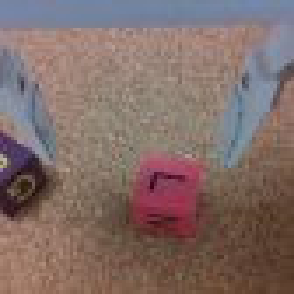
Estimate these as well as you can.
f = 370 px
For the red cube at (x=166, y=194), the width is 0.031 m.
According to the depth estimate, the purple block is 0.227 m from the camera.
